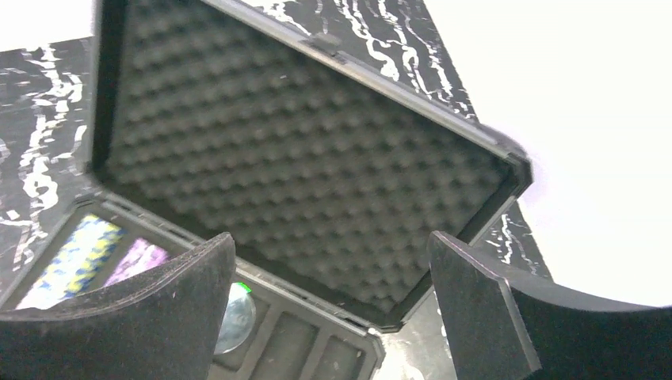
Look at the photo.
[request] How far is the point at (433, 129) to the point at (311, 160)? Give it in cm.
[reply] around 10.0 cm
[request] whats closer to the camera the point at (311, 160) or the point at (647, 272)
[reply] the point at (311, 160)
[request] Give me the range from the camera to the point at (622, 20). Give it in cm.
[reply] around 28.6 cm
